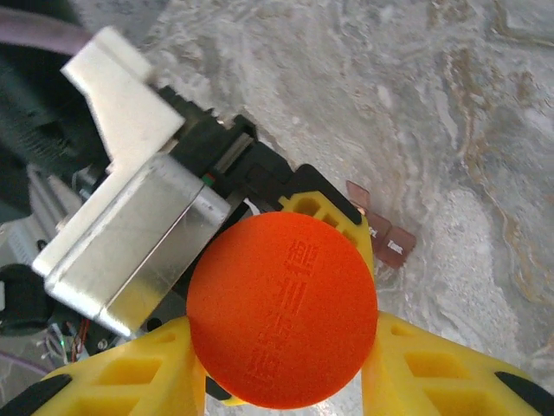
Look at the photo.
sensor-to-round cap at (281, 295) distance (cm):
8.5
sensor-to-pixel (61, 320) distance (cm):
49.2
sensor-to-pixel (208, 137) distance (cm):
9.5
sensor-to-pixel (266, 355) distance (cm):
8.2
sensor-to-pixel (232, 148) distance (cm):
15.0
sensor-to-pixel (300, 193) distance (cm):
14.6
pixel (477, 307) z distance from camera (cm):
32.5
